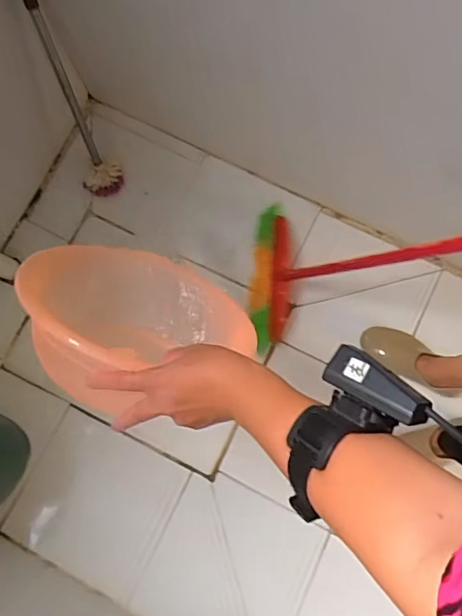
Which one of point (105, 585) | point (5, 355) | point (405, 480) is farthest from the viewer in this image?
point (5, 355)

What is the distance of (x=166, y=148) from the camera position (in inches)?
41.49

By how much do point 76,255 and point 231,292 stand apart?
0.527m

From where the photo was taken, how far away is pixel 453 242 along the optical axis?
0.657 metres

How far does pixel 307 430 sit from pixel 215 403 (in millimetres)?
92

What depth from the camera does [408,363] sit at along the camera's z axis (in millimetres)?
970

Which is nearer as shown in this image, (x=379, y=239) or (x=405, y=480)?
(x=405, y=480)

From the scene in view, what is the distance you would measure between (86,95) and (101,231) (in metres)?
0.300

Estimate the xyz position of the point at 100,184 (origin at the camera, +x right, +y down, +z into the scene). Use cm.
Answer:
(-28.2, -26.8, 103.1)

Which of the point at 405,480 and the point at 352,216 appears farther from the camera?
the point at 352,216

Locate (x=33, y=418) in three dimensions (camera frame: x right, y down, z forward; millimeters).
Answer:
(-415, 231, 1037)

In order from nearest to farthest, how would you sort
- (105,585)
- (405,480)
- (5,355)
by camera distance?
(405,480) → (105,585) → (5,355)

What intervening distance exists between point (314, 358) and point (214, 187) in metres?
0.425

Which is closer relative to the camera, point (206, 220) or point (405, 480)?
point (405, 480)

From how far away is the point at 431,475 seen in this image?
0.938 ft

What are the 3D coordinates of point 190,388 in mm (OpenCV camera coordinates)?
(-33, 64, 399)

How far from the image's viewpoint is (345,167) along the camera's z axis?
37.44 inches

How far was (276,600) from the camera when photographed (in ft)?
3.161

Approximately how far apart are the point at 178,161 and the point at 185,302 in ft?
1.733

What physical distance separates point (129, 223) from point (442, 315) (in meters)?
0.701

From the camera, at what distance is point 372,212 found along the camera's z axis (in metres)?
1.025

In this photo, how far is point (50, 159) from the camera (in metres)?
1.028

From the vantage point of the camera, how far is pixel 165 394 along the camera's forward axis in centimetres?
40.3
